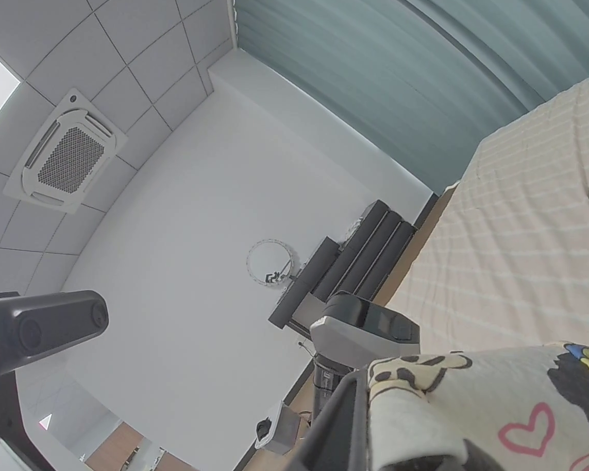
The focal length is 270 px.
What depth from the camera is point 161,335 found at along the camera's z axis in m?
2.794

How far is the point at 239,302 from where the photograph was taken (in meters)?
2.858

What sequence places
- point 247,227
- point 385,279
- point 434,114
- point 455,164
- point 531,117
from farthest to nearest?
point 247,227, point 385,279, point 455,164, point 434,114, point 531,117

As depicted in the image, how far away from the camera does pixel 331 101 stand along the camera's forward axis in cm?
254.4

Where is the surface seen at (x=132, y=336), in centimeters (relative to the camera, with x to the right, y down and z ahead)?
(-186.8, 110.4, 278.4)

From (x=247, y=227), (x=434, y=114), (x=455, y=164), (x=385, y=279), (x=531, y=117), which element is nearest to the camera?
(x=531, y=117)

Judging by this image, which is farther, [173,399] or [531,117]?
[173,399]

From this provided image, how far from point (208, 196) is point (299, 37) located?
1.863 meters

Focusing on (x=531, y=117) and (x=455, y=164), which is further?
(x=455, y=164)

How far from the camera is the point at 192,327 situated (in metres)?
2.812

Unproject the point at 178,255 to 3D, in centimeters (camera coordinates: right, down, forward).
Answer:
(-127.4, 21.0, 290.9)

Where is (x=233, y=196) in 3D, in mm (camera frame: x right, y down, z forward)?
(-687, -427, 2997)

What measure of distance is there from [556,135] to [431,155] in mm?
1646

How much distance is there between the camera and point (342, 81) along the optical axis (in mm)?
2186

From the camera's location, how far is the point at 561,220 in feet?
1.485

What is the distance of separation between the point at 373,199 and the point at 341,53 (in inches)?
58.57

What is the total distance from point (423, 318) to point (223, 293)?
94.31 inches

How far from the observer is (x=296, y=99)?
108.06 inches

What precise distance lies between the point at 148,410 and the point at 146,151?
290.8 centimetres

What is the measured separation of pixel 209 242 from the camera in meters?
2.934

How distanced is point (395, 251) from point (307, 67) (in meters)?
2.059

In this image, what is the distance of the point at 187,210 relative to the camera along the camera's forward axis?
2971mm

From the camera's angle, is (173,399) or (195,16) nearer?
(195,16)
